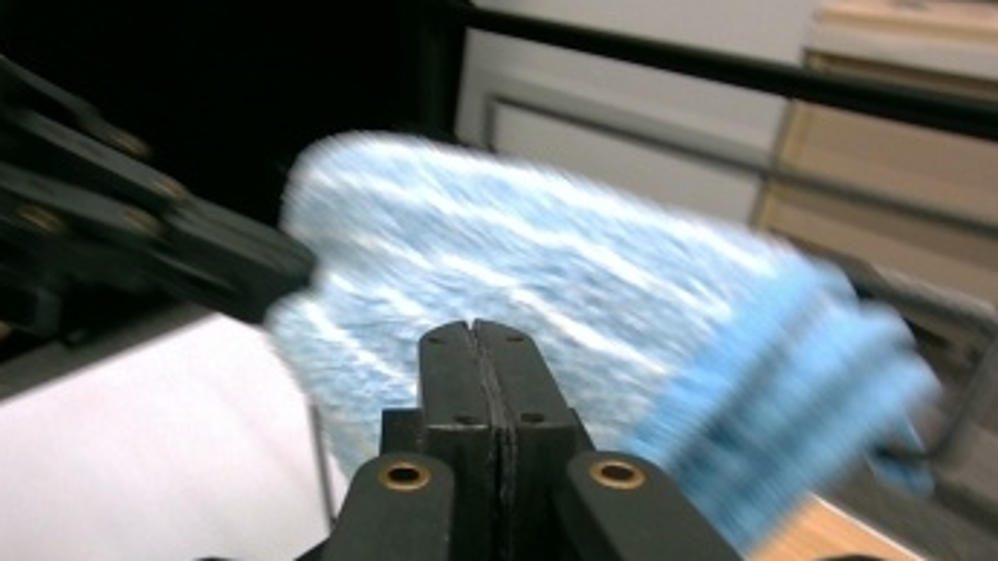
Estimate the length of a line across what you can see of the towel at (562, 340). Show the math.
True size ≈ 13.6 cm
Opposite edges: (308, 290), (912, 410)
Size in pixels = √((912 − 308)² + (410 − 290)²) = 616 px
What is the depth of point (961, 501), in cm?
113.3
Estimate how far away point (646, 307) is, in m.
0.113
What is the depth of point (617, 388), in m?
0.113
